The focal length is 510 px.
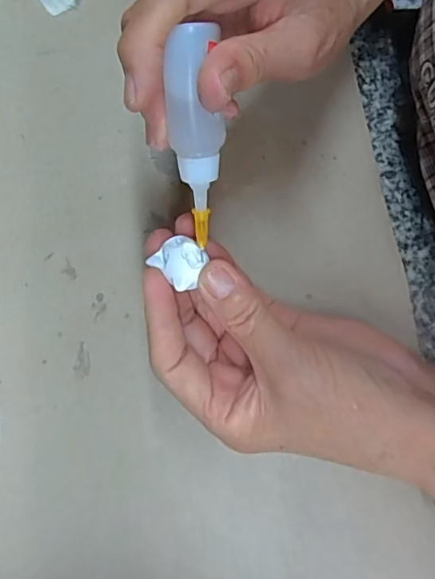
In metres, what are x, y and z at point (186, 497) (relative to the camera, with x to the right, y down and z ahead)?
(-0.017, 0.103, 0.294)

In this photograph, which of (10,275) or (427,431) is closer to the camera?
(427,431)

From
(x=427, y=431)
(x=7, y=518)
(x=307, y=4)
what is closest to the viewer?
(x=307, y=4)

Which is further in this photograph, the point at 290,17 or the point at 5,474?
the point at 5,474

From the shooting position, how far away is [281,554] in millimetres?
293

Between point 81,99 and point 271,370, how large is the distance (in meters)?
0.208

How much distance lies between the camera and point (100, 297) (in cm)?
29.7

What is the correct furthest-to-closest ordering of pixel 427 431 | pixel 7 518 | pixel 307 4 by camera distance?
pixel 7 518 → pixel 427 431 → pixel 307 4

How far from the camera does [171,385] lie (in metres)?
0.241

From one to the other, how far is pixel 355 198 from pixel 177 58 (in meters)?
0.165

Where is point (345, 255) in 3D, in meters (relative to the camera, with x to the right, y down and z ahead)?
(0.071, -0.021, 0.295)

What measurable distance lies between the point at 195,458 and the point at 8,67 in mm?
261

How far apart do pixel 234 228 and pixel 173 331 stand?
0.289 ft

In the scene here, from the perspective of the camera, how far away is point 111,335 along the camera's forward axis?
295 mm

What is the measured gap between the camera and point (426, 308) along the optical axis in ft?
1.035

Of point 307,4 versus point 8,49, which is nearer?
point 307,4

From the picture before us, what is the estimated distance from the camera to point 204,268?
22.7 cm

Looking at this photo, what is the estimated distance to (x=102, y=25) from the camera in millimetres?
311

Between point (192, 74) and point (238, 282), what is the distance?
0.092 metres

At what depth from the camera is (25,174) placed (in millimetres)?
306

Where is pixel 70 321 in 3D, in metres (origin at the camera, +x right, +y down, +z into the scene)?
(-0.083, 0.016, 0.296)

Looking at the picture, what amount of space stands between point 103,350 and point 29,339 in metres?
0.043

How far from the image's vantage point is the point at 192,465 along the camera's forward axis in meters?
0.294
